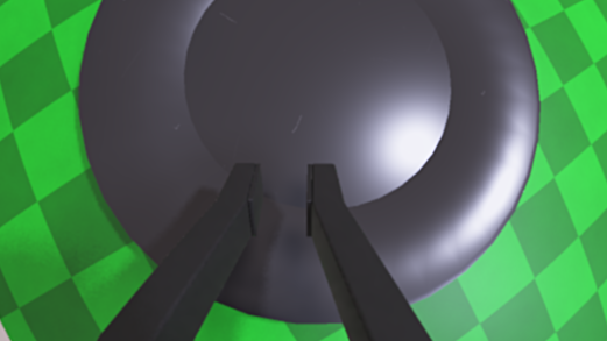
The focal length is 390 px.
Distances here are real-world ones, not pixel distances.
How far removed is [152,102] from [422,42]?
0.134 metres

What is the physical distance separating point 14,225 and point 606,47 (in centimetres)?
37.9

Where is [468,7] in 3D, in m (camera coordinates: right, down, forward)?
(0.087, -0.086, 0.179)

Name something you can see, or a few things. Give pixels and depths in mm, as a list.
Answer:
- plate (312, 90): 174 mm

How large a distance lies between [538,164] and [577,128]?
42mm

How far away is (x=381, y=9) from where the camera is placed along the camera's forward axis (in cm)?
18.1

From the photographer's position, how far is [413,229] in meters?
0.165

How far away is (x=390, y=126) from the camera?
0.175m

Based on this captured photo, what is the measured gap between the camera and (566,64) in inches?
7.67

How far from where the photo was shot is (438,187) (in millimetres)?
170

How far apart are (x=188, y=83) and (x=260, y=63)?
35 millimetres

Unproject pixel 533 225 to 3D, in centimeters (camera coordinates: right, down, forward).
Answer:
(12.4, 3.0, 18.2)

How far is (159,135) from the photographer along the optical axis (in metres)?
0.160

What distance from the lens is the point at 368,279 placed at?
83 mm

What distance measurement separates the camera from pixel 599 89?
0.644 ft
